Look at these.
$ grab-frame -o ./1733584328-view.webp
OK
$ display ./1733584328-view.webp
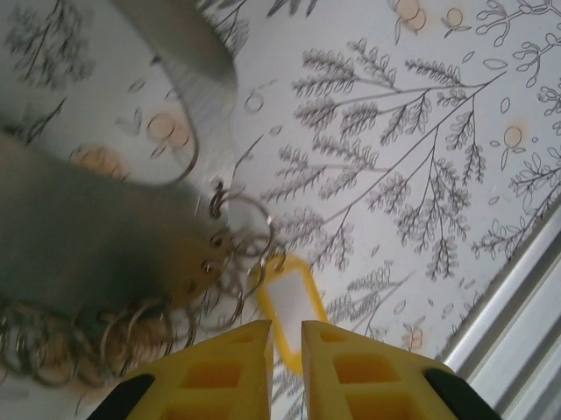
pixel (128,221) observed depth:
0.112 m
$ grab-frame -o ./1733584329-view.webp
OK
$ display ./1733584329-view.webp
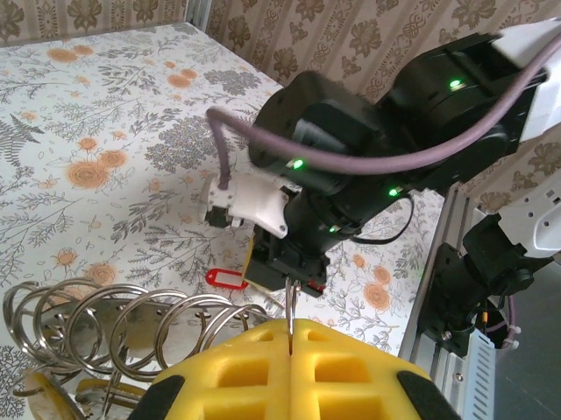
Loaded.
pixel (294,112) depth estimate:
0.205 m
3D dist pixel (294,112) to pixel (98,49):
0.555 m
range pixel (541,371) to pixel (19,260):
0.663 m
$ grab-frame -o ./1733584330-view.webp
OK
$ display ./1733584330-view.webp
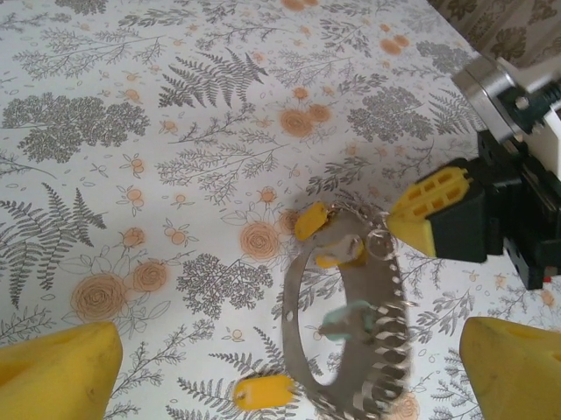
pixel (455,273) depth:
0.390 m
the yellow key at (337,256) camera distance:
0.273 m
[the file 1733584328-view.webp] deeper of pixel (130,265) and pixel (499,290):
pixel (499,290)
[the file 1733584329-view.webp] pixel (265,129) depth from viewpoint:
0.227 m
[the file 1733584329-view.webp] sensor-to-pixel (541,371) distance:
0.482 m
